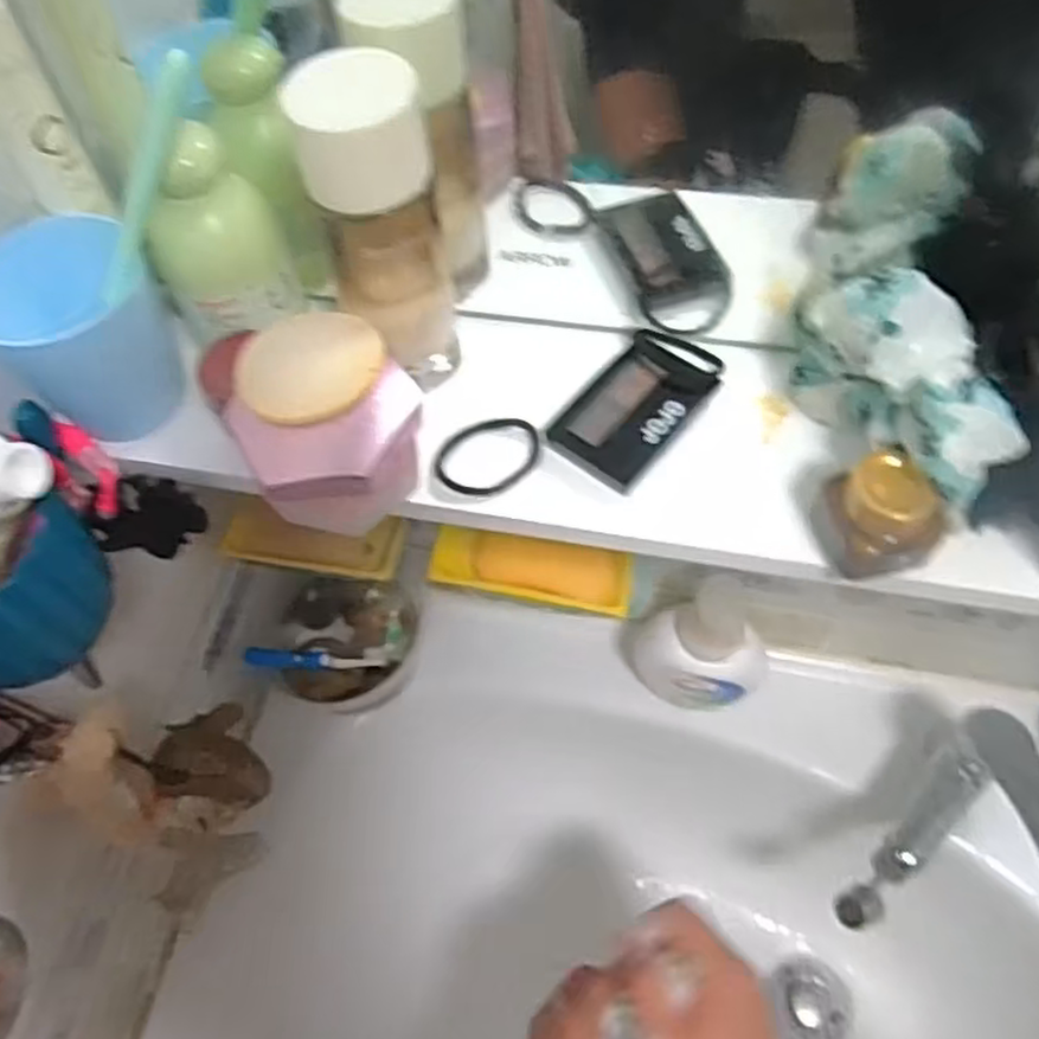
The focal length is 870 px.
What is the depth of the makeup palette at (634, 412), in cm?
39.3
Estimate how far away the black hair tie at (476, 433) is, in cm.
39.1
